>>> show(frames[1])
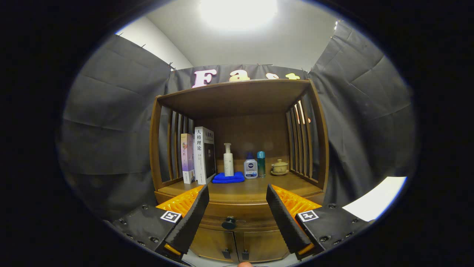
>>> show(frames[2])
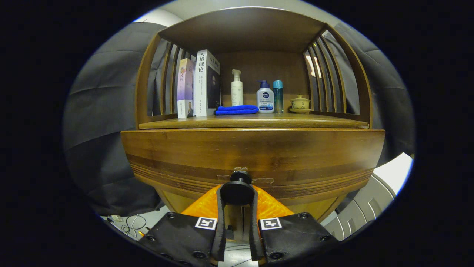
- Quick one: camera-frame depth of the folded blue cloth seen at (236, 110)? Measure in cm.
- 36.3 cm
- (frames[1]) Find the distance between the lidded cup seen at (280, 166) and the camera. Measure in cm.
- 51.1 cm
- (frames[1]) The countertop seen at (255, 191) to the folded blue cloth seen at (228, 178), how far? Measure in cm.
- 15.0 cm
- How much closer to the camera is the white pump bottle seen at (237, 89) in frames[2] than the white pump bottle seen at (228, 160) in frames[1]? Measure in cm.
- 13.7 cm
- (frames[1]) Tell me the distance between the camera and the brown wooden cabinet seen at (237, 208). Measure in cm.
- 27.5 cm
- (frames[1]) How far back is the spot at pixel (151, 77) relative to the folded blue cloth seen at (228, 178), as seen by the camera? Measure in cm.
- 41.6 cm
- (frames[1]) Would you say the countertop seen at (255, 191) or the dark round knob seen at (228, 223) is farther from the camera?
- the countertop
